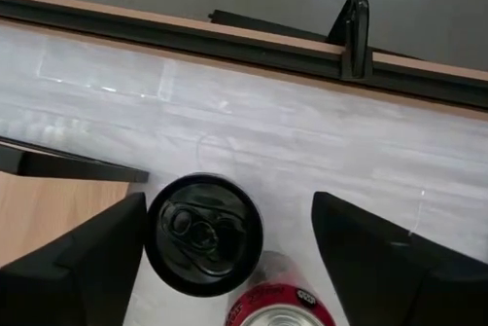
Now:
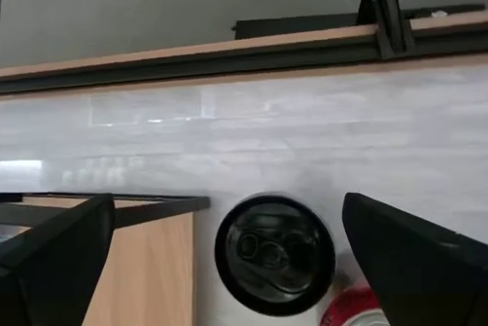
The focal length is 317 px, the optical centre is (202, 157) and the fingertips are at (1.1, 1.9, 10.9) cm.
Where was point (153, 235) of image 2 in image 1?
[82, 194]
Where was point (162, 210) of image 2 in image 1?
[100, 173]
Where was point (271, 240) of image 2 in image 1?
[205, 221]
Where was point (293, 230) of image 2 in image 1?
[228, 214]
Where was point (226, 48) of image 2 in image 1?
[205, 28]
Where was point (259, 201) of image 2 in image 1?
[201, 180]
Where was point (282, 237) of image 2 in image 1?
[216, 219]
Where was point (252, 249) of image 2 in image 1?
[183, 226]
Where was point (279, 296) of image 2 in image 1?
[199, 276]
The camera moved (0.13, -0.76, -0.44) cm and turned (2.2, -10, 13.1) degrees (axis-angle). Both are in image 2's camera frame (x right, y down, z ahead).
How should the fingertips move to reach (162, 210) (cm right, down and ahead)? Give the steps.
Match in image 1: (100, 173)
Lens distortion: small
With the camera's turn undone = (100, 173) rotated by (-2.2, 10, -13.1) degrees = (165, 200)
Shift in y = 200 - 210 = -10 px
Pixels from centre = 200 - 157 = 43 px
Depth = (focal length * move down - pixels from centre * move ahead) / shift = (317 * (-0.76) - 43 * (-0.44)) / (-10) = (-240.92 - (-18.92)) / (-10) = -222 / (-10) = 22.2 cm
Right of the camera = (x - centre x) * depth / focal length = (162 - 202) * 22.2 / 317 = -2.8 cm
Down from the camera = (y - centre y) * depth / focal length = (210 - 157) * 22.2 / 317 = 3.7 cm
Offset = (right, down, depth) - fingertips = (-2.8, 3.7, 22.2) - (1.1, 1.9, 10.9) = (-3.9, 1.8, 11.3) cm
Would the fingertips close on that exact spot? no
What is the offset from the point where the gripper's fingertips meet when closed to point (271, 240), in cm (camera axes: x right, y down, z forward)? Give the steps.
Match in image 1: (205, 221)
Lens distortion: small, but there's too little parallax to triangulate reliably
Depth ≈ 14.9 cm
Right of the camera = (x - centre x) * depth / focal length = (271 - 202) * 14.9 / 317 = 3.2 cm
Down from the camera = (y - centre y) * depth / focal length = (240 - 157) * 14.9 / 317 = 3.9 cm
Offset = (right, down, depth) - fingertips = (3.2, 3.9, 14.9) - (1.1, 1.9, 10.9) = (2.1, 2.0, 4.0) cm
Would the fingertips close on that exact spot? no
